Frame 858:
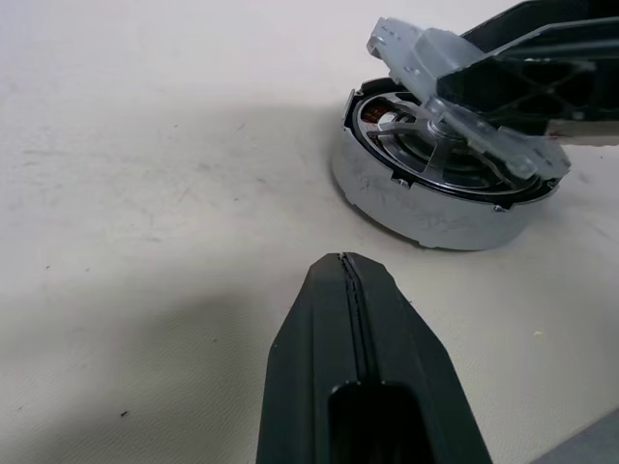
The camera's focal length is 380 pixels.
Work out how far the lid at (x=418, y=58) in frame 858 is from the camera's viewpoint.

13.5 centimeters

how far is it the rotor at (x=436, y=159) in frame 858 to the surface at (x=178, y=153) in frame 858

11.4 centimeters

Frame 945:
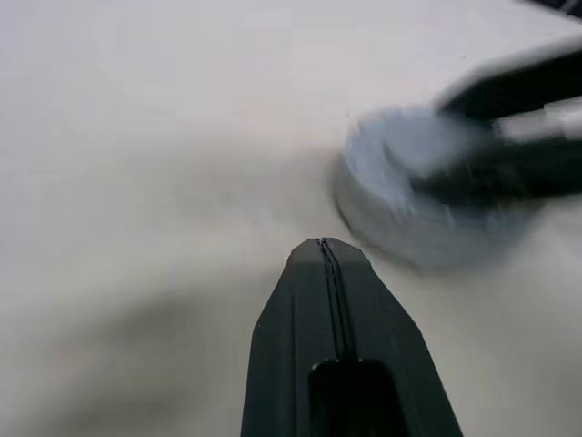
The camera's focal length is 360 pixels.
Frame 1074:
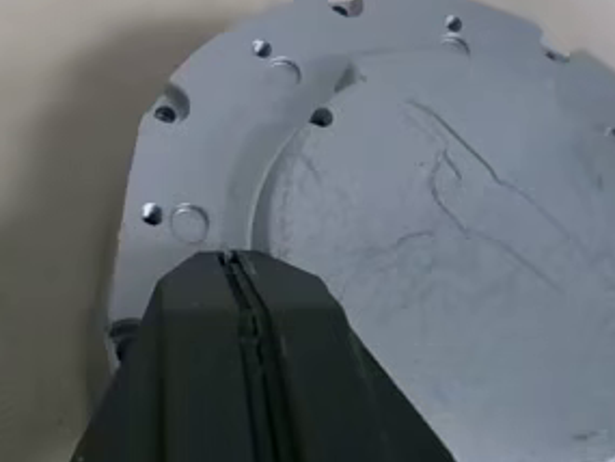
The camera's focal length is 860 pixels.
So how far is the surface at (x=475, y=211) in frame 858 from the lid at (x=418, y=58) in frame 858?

5.9 centimeters

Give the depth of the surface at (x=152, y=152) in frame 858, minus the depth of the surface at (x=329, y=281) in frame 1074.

6.5 centimeters

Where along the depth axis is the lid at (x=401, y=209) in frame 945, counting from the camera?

15.2 centimeters

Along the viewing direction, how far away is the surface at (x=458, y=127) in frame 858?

12.4 centimeters

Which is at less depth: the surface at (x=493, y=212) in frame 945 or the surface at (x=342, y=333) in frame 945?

the surface at (x=342, y=333) in frame 945

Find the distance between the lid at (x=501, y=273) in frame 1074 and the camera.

11.9 centimeters

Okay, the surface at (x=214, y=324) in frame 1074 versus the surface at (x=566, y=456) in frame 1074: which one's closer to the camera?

the surface at (x=214, y=324) in frame 1074

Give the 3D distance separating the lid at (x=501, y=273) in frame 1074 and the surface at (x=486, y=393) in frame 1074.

1.7 centimeters

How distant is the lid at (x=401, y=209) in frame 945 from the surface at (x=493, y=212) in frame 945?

3.7 centimeters

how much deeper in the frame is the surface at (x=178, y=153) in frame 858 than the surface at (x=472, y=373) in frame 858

5.2 centimeters

